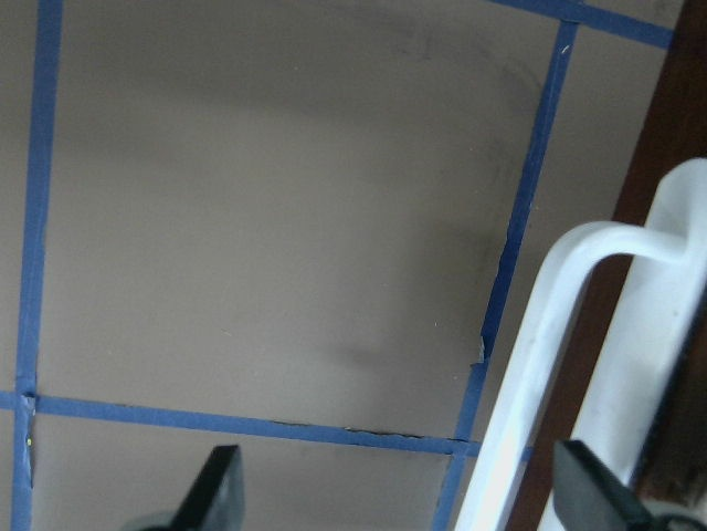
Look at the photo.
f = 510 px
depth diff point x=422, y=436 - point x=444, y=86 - 2 inches
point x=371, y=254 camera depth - 11 inches
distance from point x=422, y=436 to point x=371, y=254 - 5 inches
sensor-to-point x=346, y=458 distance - 12 inches
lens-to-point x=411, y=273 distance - 11 inches
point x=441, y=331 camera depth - 11 inches
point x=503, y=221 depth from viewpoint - 11 inches
